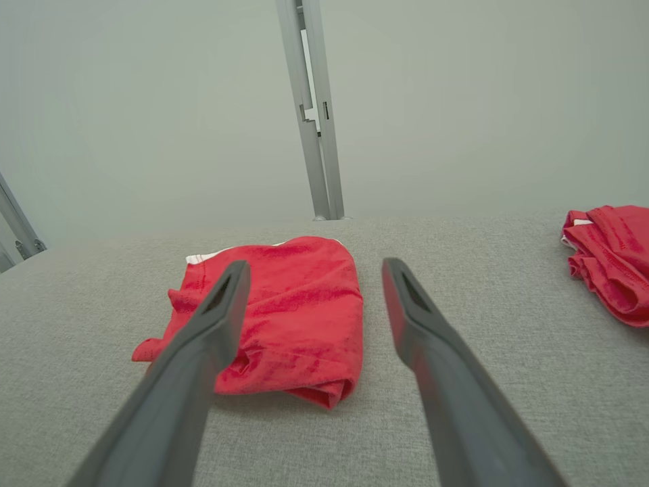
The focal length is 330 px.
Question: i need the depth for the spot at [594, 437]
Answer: 19.3cm

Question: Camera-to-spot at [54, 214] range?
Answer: 101.6cm

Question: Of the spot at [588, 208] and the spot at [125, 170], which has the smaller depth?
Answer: the spot at [588, 208]

